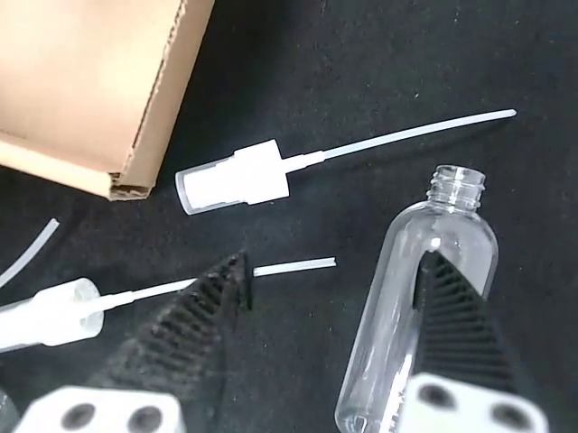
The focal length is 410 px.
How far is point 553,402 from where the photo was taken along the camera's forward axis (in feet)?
0.62

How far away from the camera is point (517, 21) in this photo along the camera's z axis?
0.598ft

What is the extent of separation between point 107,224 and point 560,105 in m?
0.21

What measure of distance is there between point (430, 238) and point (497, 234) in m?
0.05

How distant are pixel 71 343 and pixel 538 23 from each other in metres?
0.25

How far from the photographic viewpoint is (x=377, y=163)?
180 mm

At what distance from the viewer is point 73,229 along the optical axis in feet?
0.56

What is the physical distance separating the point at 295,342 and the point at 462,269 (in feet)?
0.25

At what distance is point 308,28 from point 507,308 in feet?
0.50

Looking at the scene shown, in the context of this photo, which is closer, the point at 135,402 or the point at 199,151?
the point at 135,402

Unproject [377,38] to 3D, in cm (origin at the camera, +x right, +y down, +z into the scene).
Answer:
(4.0, -7.5, 17.8)

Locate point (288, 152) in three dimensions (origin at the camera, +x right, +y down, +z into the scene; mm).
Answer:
(2, -26, 177)

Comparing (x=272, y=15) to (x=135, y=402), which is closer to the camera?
(x=135, y=402)

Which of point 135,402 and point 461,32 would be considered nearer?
point 135,402

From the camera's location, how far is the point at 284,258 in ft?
0.58

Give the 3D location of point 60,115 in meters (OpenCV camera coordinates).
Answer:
(-0.091, -0.039, 0.167)

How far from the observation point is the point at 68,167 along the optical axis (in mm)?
119

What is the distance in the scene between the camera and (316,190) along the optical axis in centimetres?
17.8

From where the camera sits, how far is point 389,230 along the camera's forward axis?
16.4 cm

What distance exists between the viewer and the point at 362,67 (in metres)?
0.18

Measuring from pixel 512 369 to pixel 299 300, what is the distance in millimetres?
104
